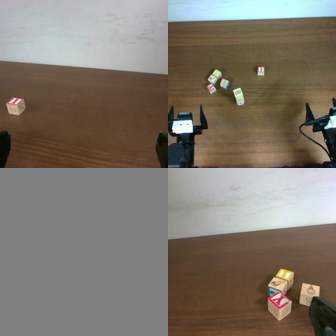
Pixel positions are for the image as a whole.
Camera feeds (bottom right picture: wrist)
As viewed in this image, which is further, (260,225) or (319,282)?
(260,225)

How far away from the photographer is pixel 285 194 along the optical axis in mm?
558

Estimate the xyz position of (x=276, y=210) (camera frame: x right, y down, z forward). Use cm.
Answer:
(9.1, -15.7, 58.7)

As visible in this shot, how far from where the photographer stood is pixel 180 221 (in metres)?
0.59

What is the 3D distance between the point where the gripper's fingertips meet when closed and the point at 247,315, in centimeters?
20.7

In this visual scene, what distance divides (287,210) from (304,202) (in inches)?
2.55

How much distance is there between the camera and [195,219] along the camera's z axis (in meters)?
0.59

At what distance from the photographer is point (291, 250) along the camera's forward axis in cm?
47.2

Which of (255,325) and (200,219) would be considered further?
(200,219)

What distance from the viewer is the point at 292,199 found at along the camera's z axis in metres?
0.57

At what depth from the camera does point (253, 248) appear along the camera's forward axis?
0.51 metres

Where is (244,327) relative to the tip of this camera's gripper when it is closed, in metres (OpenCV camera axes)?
(-0.002, 0.098, 0.168)

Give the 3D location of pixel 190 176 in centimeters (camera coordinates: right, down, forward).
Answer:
(-21.6, -26.5, 51.2)

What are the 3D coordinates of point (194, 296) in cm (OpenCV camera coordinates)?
(-13.0, 10.1, 33.2)

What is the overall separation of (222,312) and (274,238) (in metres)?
0.34

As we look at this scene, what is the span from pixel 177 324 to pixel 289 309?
0.684 feet

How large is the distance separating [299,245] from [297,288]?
19.5 cm

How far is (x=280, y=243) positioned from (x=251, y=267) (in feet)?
0.51

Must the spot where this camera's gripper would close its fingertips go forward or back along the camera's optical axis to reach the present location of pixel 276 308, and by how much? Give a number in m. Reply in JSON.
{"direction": "forward", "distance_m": 0.168}

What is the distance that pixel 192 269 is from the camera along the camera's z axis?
0.43 metres

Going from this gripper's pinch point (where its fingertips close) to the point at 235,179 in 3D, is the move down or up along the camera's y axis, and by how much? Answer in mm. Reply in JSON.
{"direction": "up", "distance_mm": 287}

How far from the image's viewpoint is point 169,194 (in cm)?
53.7

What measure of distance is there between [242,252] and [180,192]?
32.8cm

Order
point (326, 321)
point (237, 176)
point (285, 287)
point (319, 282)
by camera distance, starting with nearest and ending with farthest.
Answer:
1. point (326, 321)
2. point (285, 287)
3. point (319, 282)
4. point (237, 176)

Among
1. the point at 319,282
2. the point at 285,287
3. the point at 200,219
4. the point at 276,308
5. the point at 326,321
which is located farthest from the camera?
the point at 200,219

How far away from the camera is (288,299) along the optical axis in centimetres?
27.2

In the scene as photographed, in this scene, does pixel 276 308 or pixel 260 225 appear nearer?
pixel 276 308
